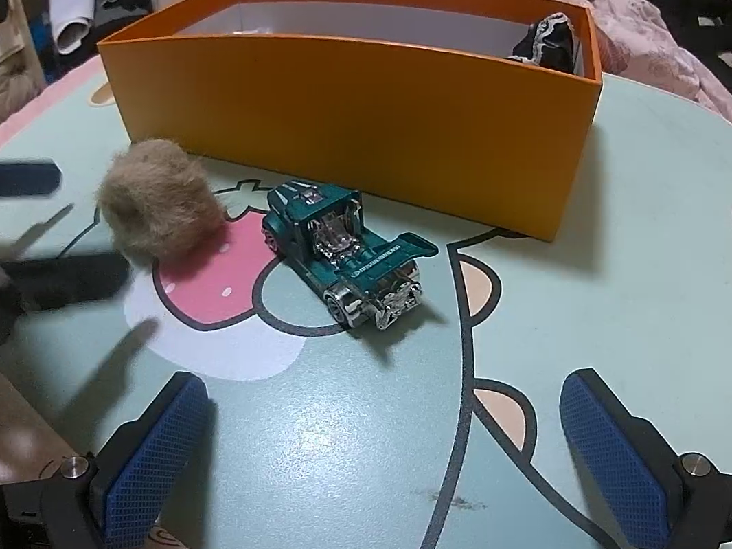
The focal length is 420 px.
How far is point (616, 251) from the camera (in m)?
0.155
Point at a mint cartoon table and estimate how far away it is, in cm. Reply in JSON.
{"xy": [657, 211], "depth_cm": 17.2}
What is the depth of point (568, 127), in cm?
12.2
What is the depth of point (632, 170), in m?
0.195
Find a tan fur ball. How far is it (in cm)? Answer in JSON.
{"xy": [161, 200], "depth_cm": 14.4}
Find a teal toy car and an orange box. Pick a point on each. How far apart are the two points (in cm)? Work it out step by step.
Teal toy car: pixel (347, 248), depth ≈ 13.4 cm
Orange box: pixel (356, 115), depth ≈ 15.3 cm
Difference in the image plane ≈ 5.0 cm
Depth difference = 15.3 − 13.4 = 1.9 cm
Distance = √(difference in the image plane² + depth difference²) = √(5.0² + 1.9²) = 5.3 cm
